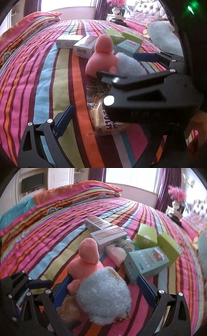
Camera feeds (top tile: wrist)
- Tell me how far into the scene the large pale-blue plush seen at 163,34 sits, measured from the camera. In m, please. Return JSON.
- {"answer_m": 0.406}
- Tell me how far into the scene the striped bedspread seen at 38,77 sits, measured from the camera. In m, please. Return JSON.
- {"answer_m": 0.127}
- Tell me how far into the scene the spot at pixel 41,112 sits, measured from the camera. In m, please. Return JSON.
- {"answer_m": 0.089}
